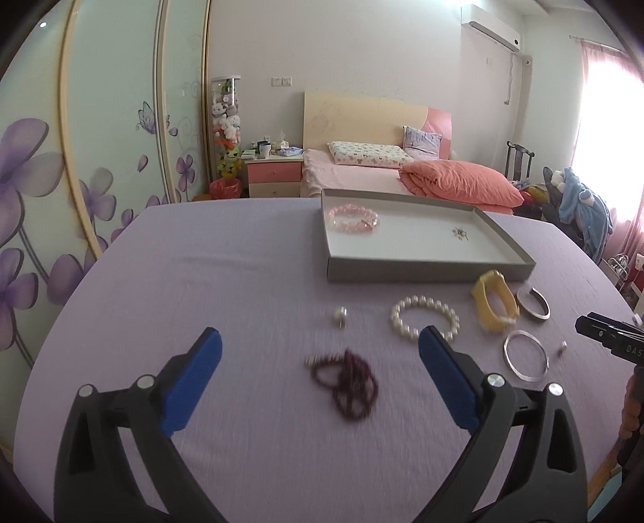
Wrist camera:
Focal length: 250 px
[INFO] the surface at 524,291 depth: 274 mm
[INFO] d(the surface at 242,272, the surface at 229,194): 1733 mm
[INFO] farther item, the surface at 474,335 vs the surface at 229,194: the surface at 229,194
[INFO] the surface at 242,272 distance from lens: 279 mm
[INFO] the surface at 474,335 to the surface at 213,385 dist: 253 mm
[INFO] camera-nearest of the surface at 213,385 and the surface at 317,109: the surface at 213,385
